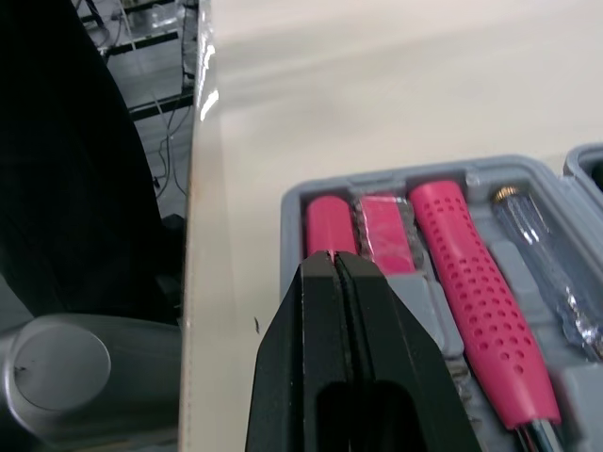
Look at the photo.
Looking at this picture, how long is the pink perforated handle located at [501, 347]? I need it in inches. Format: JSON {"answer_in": 4}
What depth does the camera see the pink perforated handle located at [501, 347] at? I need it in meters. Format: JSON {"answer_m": 0.12}
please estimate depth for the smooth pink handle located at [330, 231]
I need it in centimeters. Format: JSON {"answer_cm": 15}
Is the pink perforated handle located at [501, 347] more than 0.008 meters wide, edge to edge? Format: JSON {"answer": true}
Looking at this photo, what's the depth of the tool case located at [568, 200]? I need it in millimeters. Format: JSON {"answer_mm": 153}
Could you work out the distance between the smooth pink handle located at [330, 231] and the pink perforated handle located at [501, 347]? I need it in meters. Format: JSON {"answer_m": 0.07}
